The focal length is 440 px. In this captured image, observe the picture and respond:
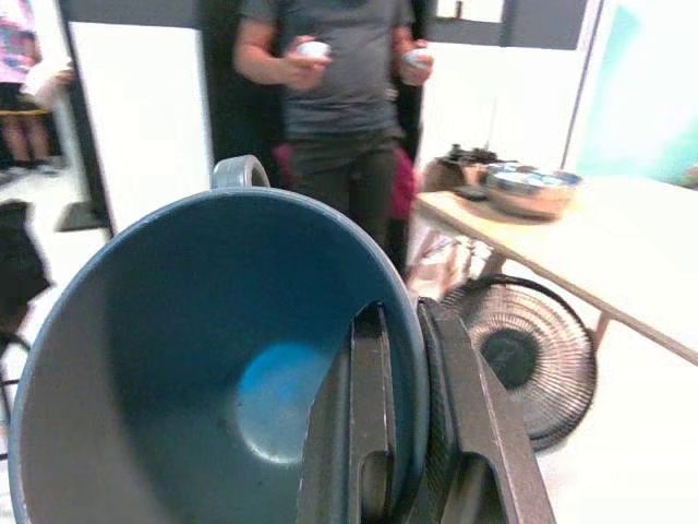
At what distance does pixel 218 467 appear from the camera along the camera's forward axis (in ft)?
0.41

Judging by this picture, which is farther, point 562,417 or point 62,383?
point 562,417

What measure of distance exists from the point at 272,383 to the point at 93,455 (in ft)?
0.17

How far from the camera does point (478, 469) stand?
0.06 m

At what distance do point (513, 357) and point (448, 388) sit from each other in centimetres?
75.3

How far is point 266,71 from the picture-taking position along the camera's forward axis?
3.196 ft

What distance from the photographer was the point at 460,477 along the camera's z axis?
0.07 meters

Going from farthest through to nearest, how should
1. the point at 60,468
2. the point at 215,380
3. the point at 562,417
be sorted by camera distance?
the point at 562,417 > the point at 215,380 > the point at 60,468

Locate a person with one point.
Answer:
(334, 98)

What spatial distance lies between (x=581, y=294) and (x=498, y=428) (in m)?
0.54

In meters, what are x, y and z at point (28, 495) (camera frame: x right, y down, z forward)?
(-0.061, 0.046, 0.086)

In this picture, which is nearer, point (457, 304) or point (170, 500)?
point (170, 500)

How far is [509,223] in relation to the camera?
74.7 cm

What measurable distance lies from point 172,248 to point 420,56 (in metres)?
1.05

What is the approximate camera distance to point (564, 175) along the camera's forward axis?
0.80m

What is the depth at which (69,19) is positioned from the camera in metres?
1.10

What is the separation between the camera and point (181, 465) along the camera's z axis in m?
0.12

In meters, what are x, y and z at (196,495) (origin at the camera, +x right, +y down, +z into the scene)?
(-0.041, 0.066, 0.121)
